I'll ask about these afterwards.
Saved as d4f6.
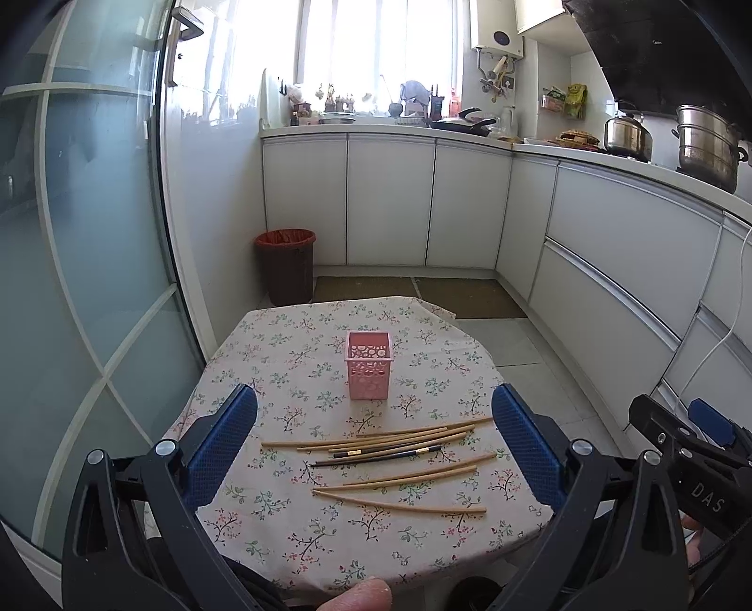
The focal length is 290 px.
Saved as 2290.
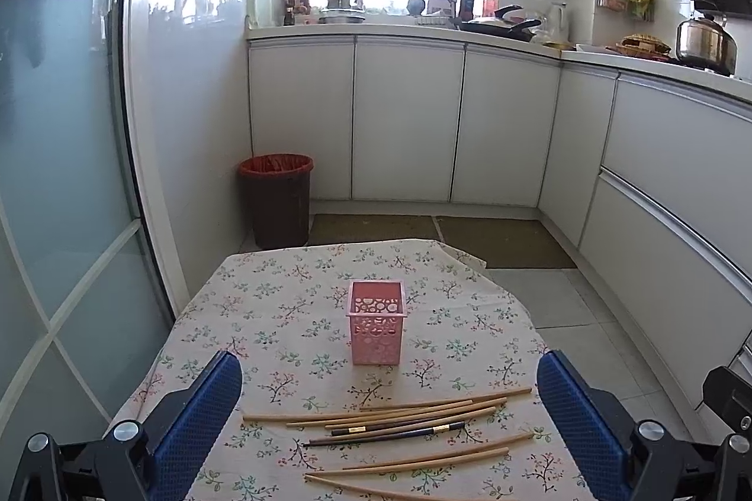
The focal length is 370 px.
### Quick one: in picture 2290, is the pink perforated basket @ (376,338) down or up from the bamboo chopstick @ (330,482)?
up

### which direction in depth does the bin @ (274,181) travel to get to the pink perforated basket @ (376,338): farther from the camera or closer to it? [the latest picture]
closer

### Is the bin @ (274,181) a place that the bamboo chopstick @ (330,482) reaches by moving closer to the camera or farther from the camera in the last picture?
farther

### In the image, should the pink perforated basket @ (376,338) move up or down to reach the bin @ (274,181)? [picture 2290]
up

